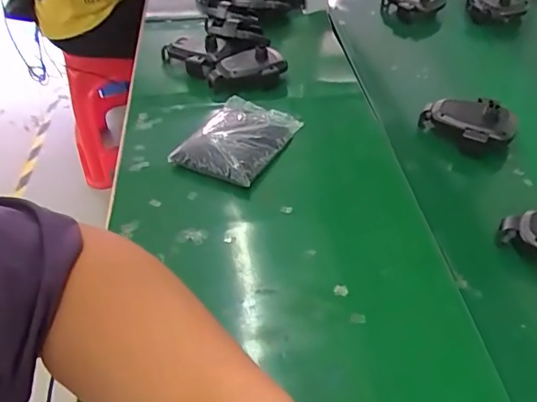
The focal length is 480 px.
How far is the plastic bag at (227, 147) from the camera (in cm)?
59.3
